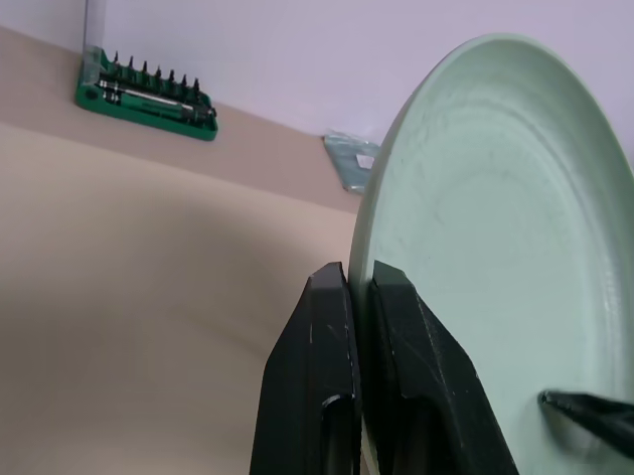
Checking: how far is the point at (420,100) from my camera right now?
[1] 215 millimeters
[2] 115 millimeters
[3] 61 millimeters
2
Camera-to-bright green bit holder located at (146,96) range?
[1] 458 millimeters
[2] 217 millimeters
1
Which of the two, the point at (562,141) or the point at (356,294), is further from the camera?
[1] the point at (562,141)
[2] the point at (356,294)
1
